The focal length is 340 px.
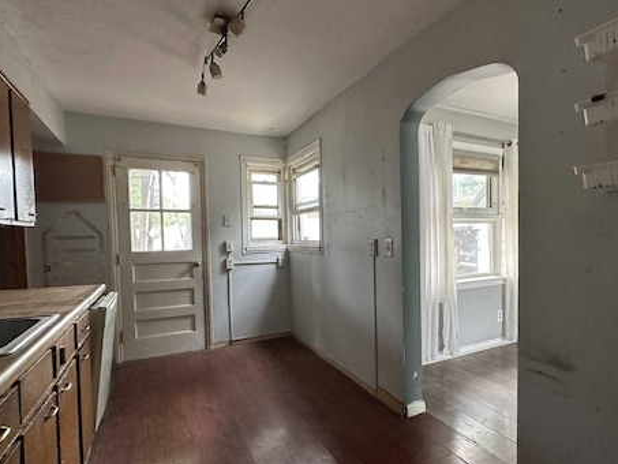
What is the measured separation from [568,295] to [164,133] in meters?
3.71

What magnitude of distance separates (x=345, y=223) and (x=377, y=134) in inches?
31.0

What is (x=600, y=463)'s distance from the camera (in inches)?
43.8

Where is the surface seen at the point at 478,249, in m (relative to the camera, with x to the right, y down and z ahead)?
(1.81, 0.19, 3.43)

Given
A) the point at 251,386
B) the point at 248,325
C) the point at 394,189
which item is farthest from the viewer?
the point at 248,325

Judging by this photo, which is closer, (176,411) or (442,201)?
(176,411)

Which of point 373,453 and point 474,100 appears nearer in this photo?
point 373,453

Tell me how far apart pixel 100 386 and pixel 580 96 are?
2.98 m

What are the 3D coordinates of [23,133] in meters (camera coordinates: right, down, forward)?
(-1.63, -0.56, 2.23)

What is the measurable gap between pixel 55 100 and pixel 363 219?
2758 millimetres

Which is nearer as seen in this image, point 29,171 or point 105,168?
point 29,171

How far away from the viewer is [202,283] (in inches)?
150

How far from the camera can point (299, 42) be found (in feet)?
7.22

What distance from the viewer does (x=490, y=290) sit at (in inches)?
131

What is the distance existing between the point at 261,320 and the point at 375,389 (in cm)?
189

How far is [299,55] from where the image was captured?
2.34 meters

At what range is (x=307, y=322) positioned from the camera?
371 cm

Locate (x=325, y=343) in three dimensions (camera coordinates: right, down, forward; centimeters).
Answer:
(18, 110, 330)

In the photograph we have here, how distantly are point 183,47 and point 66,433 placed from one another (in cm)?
216

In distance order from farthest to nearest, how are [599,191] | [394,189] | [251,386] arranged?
1. [251,386]
2. [394,189]
3. [599,191]

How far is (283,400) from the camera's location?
254cm

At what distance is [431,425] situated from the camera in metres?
2.05

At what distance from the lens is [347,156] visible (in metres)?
2.84
